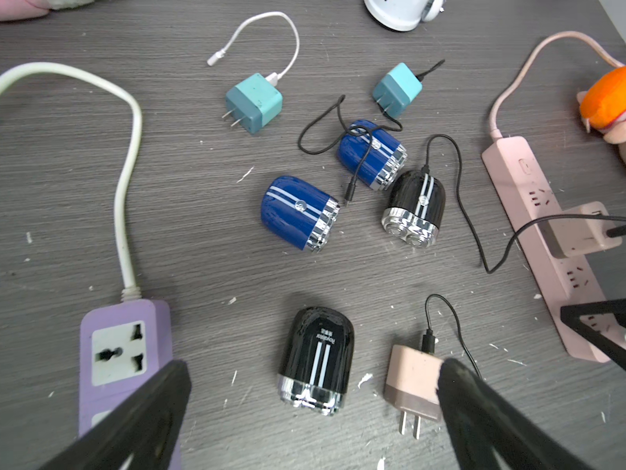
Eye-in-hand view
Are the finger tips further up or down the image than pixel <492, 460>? In the image, the finger tips appear further up.
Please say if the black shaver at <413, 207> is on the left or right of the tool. Going by the photo, right.
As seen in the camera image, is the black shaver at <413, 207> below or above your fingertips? The black shaver at <413, 207> appears above the fingertips in the camera image.
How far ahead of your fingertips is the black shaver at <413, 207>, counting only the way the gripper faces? 0.173 m or so.
